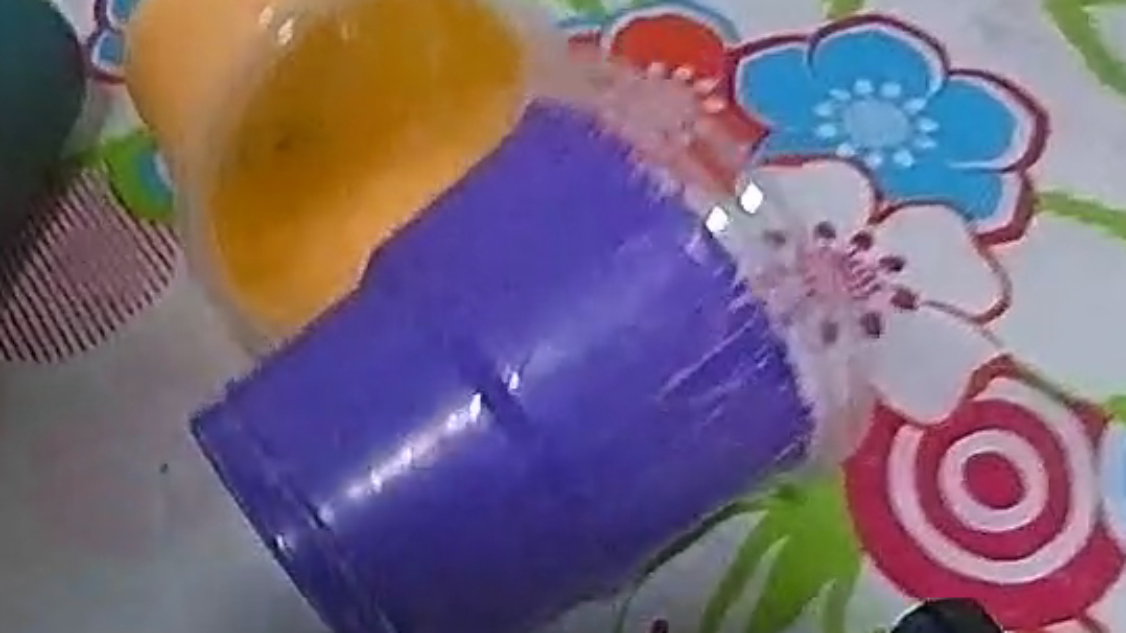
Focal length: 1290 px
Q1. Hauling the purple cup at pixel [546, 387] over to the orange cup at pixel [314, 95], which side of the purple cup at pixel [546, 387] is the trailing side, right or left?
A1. right

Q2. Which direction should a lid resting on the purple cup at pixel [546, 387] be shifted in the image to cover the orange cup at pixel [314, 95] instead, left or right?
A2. left

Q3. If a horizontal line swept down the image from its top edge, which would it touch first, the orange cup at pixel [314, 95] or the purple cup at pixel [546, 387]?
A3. the orange cup

